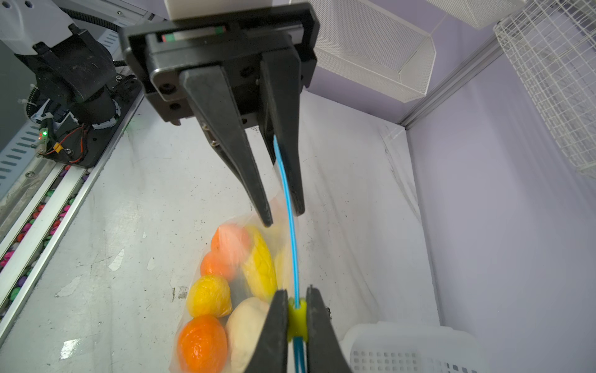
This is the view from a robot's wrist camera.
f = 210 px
Relative to the camera, the point at (436,287) is deeper than the point at (72,261) by 202 mm.
The white perforated basket at (413,348) and the point at (115,282) differ in depth, and the closer of them is the point at (115,282).
The distance from the camera to the point at (119,217) comes out to 342 mm.
The distance separating the point at (72,261) and the white perforated basket at (413,348) is roughly 591 mm.
Between the point at (353,321) and the point at (393,24), the one more in the foreground is the point at (353,321).
The camera sees the point at (206,230) at a depth of 376 mm.
The straight-line distance between the point at (353,321) and the point at (206,230) is 316 mm.
